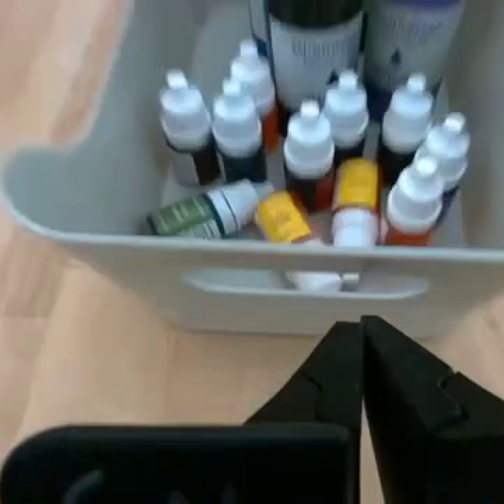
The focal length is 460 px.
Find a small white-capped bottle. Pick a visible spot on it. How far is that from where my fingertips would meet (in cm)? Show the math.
Where the fingertips would meet: at (360, 331), depth ≈ 10.9 cm
Small white-capped bottle: at (184, 111), depth ≈ 16.1 cm
Ahead = object depth - fingertip depth = 16.1 - 10.9 = 5.2 cm
Right of the fingertips ≈ -5.7 cm
Down from the fingertips ≈ -6.9 cm
Total distance = √(ahead² + right² + down²) = √(5.2² + (-5.7)² + (-6.9)²) = 10.4 cm
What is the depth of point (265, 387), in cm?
15.6
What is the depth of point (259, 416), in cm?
6.1
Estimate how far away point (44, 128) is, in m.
0.207
